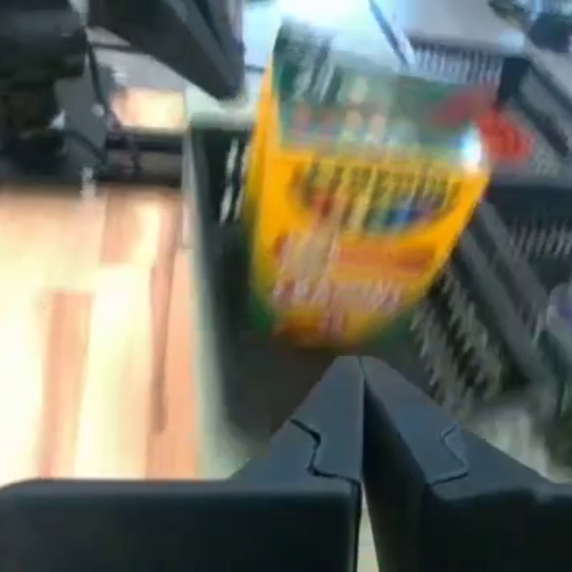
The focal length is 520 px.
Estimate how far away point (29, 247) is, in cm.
42.1
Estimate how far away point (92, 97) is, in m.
0.53
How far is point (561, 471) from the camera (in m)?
0.21
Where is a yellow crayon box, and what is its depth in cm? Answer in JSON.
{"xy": [369, 169], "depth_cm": 16.2}
